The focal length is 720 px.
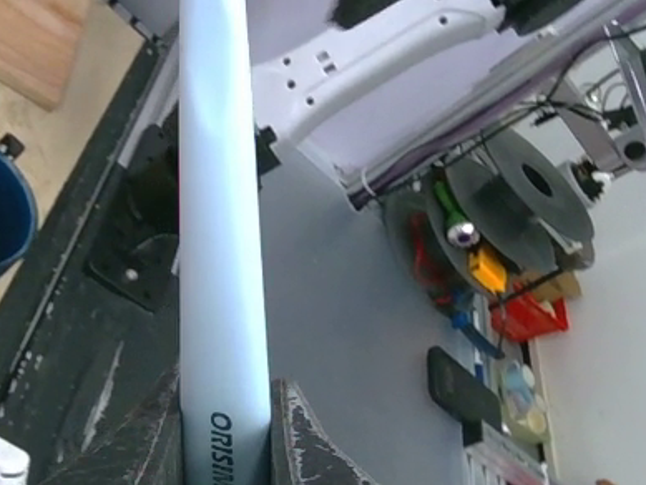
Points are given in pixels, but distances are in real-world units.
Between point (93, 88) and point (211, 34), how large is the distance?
0.580 metres

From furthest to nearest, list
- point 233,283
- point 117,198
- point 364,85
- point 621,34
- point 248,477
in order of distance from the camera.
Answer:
point 621,34 > point 117,198 > point 364,85 > point 233,283 > point 248,477

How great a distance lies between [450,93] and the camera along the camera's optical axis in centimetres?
85.3

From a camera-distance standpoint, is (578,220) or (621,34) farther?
(578,220)

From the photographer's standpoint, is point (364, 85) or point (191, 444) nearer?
point (191, 444)

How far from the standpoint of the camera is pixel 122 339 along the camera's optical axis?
53.4cm

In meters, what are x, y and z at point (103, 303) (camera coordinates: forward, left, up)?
(0.541, 0.170, -0.047)

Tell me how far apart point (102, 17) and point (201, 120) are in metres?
0.671

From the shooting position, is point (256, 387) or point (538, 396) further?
point (538, 396)

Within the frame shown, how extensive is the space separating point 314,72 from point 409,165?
37.6cm

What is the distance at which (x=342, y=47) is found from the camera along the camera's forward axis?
52.4 centimetres

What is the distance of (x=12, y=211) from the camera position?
0.396 meters

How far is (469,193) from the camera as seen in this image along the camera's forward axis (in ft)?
3.004

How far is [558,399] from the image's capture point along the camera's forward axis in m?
3.004

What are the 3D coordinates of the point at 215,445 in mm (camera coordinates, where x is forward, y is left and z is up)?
(100, 15, -29)

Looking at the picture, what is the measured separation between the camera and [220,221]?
110 mm

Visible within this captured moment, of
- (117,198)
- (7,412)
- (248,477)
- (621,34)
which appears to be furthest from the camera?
(621,34)

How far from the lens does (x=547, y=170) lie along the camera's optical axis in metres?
1.002

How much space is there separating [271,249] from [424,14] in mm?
303

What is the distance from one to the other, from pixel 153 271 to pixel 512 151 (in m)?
0.532

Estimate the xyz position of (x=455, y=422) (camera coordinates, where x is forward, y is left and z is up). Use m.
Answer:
(0.848, -0.154, -0.212)

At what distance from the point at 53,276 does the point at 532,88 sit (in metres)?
0.549

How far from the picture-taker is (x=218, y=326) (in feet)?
0.361
